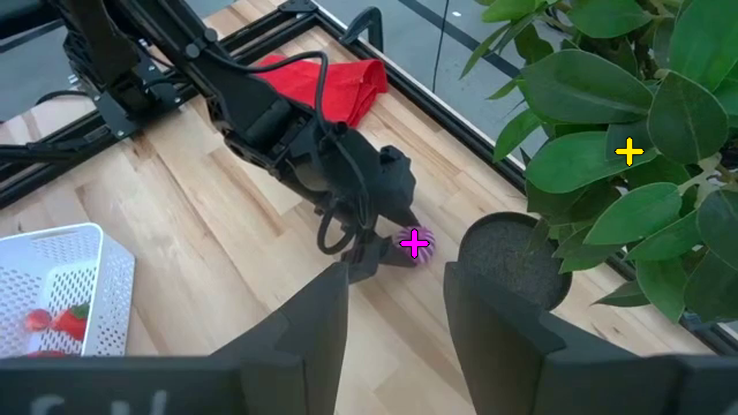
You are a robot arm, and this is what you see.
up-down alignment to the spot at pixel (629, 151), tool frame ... up 3cm
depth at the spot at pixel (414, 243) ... 49cm
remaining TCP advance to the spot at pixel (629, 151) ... 4cm
